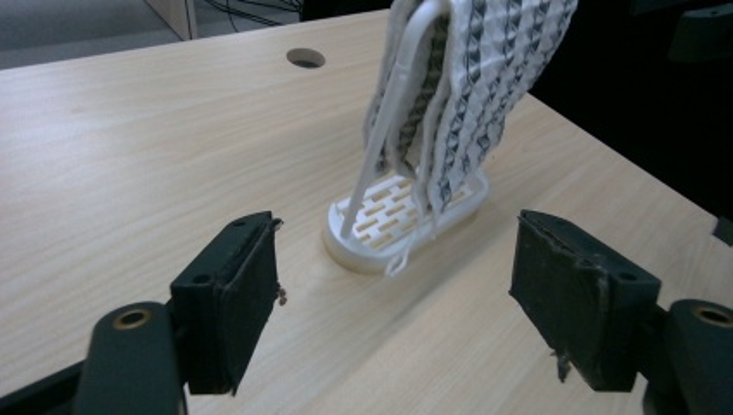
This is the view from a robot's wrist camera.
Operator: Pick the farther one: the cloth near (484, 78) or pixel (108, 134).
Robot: pixel (108, 134)
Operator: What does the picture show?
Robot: It shows a robot gripper open in front of a patterned cloth hanging on a white stand.
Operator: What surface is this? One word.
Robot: Table
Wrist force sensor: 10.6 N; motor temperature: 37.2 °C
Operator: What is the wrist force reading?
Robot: The wrist force sensor reads 10.6 N.
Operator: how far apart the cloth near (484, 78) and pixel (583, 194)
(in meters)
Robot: about 0.290 m
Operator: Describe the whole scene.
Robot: A white and grey patterned cloth hangs over a white stand with a slotted oval base on a light wooden table. Two dark gripper fingers reach in from the lower left and right. The table has a round hole near its back edge, and some cables are visible beyond it.
